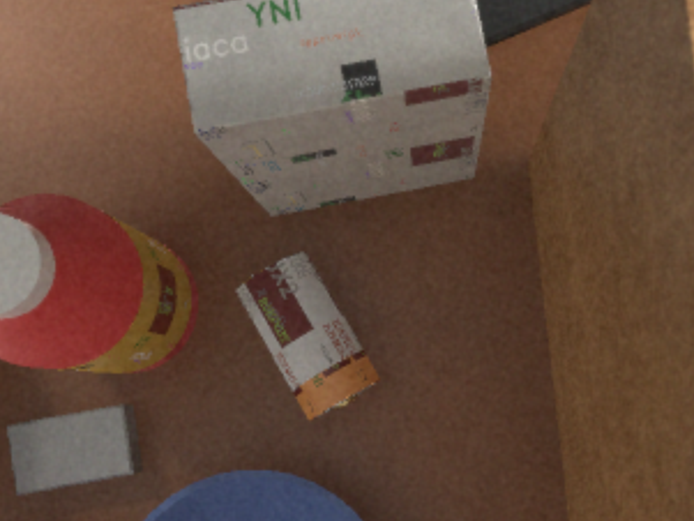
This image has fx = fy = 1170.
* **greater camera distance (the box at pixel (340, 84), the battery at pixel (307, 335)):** the battery
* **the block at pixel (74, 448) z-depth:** 19.1 inches
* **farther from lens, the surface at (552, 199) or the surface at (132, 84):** the surface at (132, 84)
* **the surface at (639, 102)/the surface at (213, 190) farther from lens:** the surface at (213, 190)
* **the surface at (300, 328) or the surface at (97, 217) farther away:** the surface at (300, 328)
